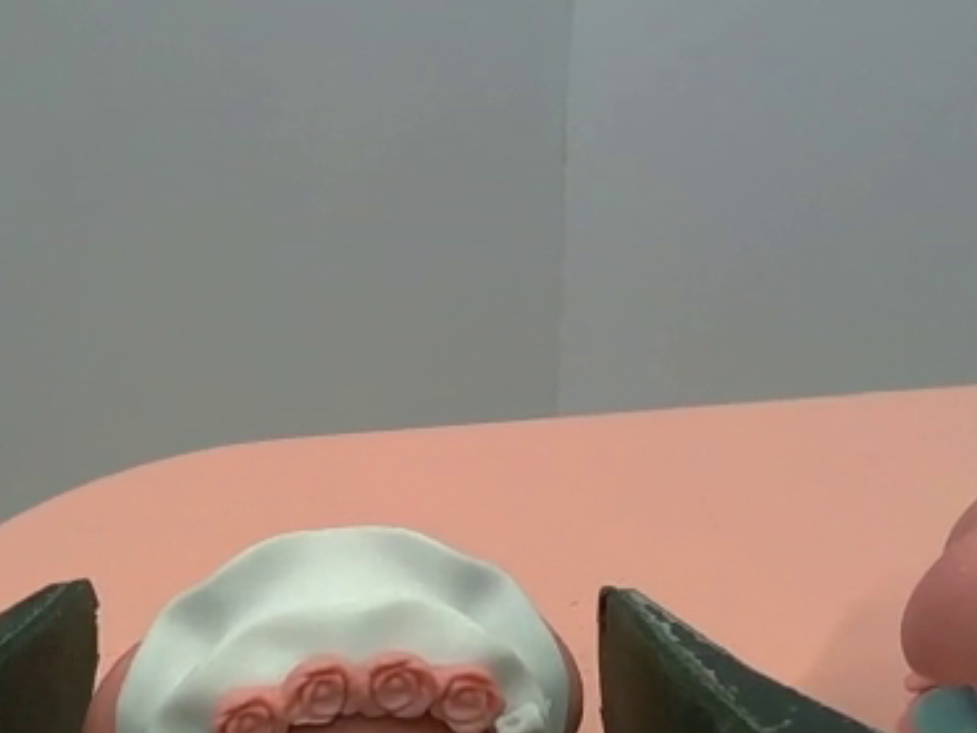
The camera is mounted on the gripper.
Query: The pink figurine near 321,723: nearer than 0.02 m to the end effector's fingertips? (Y/N)
Result: N
